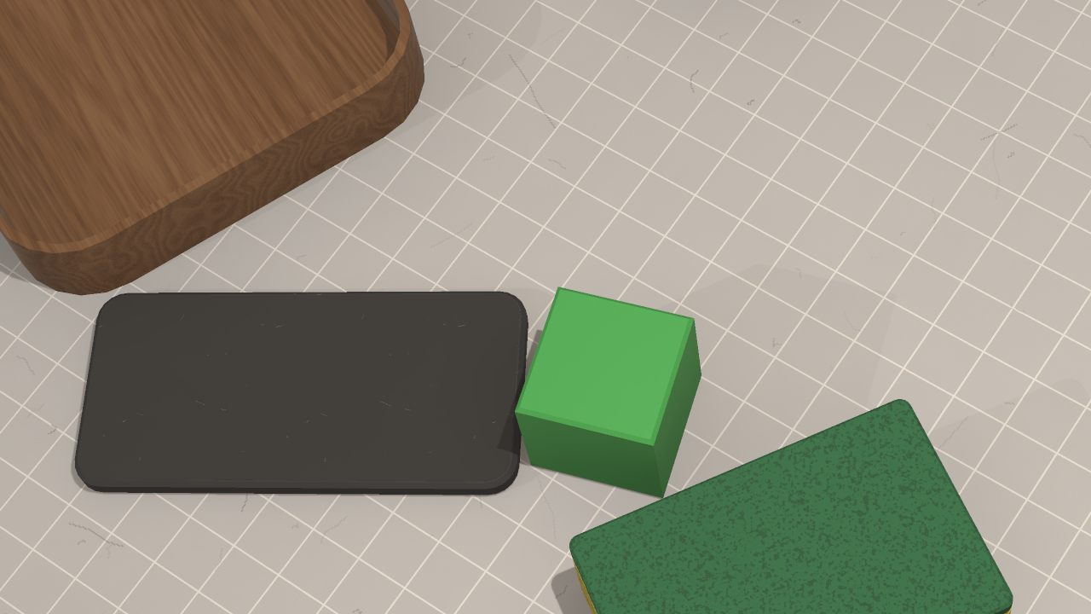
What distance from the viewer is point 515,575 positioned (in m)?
0.725

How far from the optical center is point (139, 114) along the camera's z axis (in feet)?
2.679

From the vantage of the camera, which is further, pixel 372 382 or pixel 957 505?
pixel 372 382

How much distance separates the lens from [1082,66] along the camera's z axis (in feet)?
2.575

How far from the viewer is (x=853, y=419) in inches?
27.43

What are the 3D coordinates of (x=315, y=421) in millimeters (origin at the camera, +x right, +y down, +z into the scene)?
(-74, 37, 748)

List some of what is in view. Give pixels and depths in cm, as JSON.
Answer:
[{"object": "cube", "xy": [609, 391], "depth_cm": 70.1}]

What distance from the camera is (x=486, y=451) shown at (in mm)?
737

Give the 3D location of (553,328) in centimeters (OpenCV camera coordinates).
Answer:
(0.2, 0.7, 71.3)

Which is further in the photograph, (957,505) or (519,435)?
(519,435)

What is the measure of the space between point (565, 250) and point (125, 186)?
157mm

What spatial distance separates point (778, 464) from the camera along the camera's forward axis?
2.273ft

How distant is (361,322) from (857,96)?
0.186 meters

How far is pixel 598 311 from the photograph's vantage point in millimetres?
714

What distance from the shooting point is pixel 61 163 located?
31.94 inches

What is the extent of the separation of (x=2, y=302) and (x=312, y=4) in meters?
0.153

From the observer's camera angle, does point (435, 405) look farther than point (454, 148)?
No

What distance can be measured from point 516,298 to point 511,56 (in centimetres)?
10.0
